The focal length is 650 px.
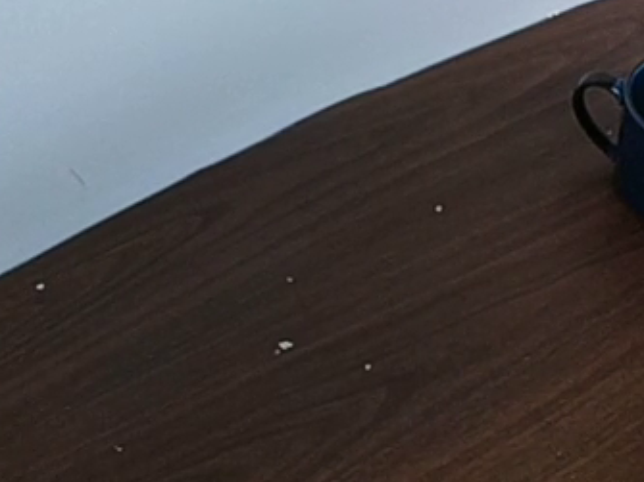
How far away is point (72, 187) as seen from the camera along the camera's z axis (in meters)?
0.475

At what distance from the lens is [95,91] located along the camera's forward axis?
43.0 centimetres

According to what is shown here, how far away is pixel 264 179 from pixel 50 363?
0.681 ft

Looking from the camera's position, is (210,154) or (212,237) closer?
(212,237)

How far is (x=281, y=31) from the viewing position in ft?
1.489

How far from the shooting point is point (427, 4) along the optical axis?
18.93 inches

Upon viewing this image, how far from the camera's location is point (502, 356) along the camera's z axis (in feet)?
1.186

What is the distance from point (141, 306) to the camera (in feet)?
1.454

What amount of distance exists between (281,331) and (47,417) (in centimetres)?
17.6

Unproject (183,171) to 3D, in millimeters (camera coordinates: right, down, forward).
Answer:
(-111, -54, 509)

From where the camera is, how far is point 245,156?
1.654 feet

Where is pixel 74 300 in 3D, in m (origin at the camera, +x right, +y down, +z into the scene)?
(-0.185, 0.044, 0.459)

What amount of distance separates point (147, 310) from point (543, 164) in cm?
29.5

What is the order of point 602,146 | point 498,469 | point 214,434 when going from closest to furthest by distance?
point 498,469 → point 214,434 → point 602,146

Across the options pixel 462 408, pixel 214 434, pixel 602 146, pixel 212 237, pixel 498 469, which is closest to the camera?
pixel 498 469

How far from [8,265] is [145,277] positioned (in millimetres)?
138

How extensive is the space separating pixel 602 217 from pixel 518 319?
9.6 centimetres

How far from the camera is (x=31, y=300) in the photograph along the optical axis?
0.470 m

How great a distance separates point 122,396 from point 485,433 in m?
0.230

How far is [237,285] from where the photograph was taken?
434 mm

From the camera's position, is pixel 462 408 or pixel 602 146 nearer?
pixel 462 408

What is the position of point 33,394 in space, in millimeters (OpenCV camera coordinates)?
(-206, 107, 422)

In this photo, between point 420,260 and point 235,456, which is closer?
point 235,456
